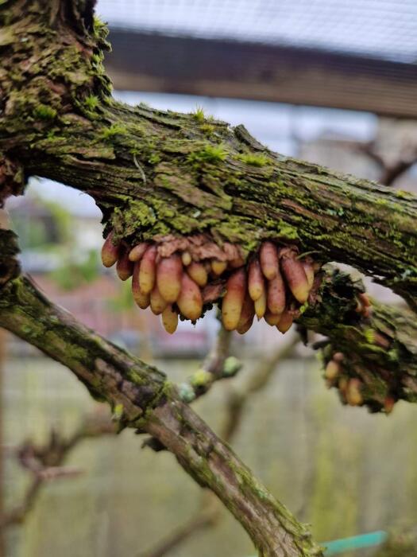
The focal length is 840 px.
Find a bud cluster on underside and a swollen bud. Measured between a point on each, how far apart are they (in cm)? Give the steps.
Bud cluster on underside: at (214, 279), depth ≈ 29.5 cm
Swollen bud: at (233, 299), depth ≈ 29.2 cm
Offset in the image plane ≈ 1.0 cm
Depth offset = 29.5 − 29.2 = 0.3 cm
Straight-line distance = √(offset in the image plane² + depth offset²) = √(1.0² + 0.3²) = 1.0 cm
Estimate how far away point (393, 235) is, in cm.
30.6
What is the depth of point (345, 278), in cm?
33.9
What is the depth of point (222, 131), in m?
0.31
